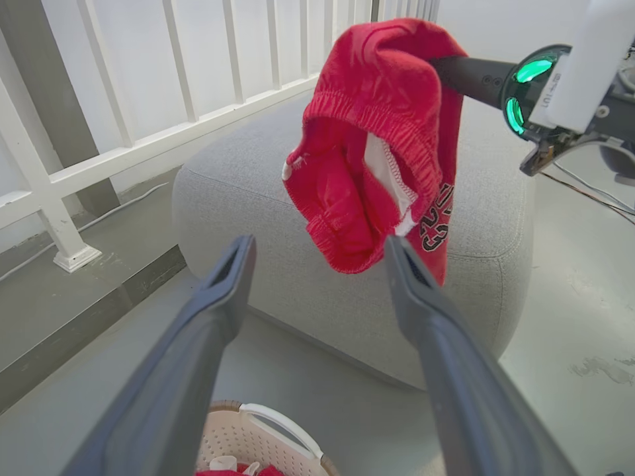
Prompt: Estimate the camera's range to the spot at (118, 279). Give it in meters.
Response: Around 0.626 meters.

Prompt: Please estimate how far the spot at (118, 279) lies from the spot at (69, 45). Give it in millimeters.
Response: Estimated: 541 millimeters.

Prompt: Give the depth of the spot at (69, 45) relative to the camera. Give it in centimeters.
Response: That's 67.2 centimeters.

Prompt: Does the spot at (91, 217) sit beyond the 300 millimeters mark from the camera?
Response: yes

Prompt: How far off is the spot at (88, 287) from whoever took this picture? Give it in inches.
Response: Approximately 23.9 inches.

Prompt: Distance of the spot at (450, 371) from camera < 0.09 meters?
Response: yes

